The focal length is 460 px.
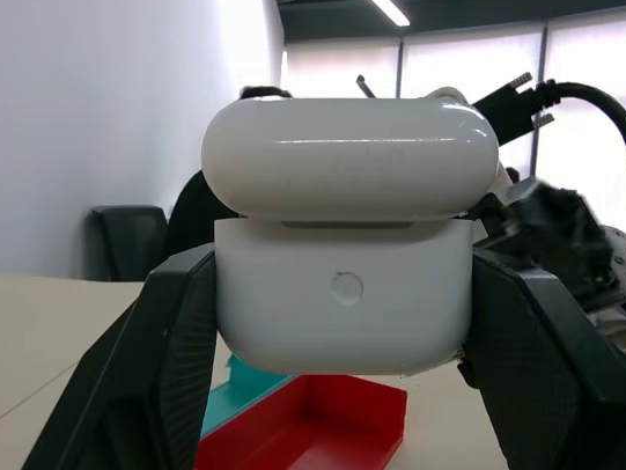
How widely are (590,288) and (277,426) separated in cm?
23.0

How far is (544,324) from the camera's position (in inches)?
2.58

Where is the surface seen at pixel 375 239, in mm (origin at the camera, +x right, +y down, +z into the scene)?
(12, 1, 86)

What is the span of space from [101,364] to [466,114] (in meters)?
0.07

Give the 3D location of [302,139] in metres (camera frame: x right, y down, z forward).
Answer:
(-0.002, -0.016, 0.076)

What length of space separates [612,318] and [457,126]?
193 millimetres

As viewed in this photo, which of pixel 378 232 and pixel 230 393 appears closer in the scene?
pixel 378 232

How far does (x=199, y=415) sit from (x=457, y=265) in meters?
0.05

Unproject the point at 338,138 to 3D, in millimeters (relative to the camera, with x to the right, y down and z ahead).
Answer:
(4, -16, 76)

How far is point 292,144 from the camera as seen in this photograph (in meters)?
0.08

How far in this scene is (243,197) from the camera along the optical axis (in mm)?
79

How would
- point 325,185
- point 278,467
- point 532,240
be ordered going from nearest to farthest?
1. point 325,185
2. point 532,240
3. point 278,467

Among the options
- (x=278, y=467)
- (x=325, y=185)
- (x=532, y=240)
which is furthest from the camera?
(x=278, y=467)

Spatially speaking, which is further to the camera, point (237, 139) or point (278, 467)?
point (278, 467)

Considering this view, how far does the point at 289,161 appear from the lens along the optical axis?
0.249 feet

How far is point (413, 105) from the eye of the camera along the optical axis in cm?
7.9

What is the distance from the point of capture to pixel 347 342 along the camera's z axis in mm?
87

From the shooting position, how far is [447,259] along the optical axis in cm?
8.5

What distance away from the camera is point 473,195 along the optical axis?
7.9 centimetres

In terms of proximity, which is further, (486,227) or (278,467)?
(278,467)

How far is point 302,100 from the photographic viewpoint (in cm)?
8.1
